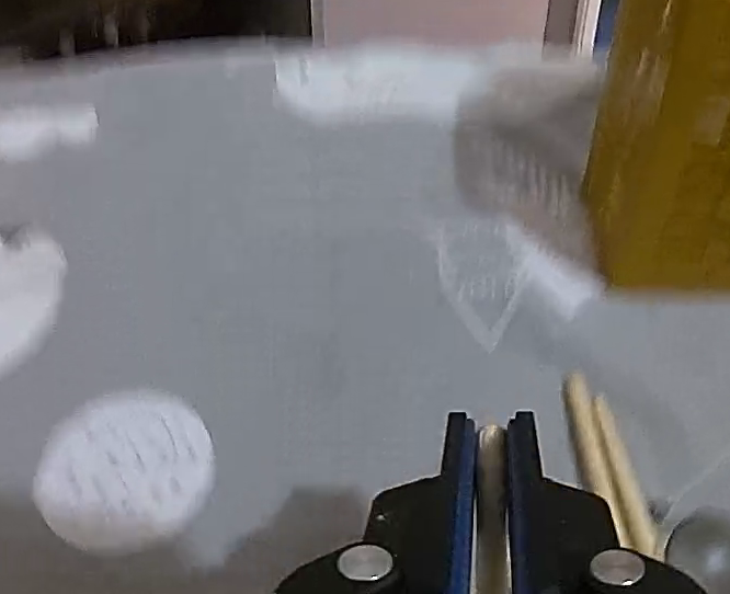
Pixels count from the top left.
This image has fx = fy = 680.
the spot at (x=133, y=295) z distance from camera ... 25.7 cm
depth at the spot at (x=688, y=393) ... 21.6 cm
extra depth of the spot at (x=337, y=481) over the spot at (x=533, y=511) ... 11.4 cm
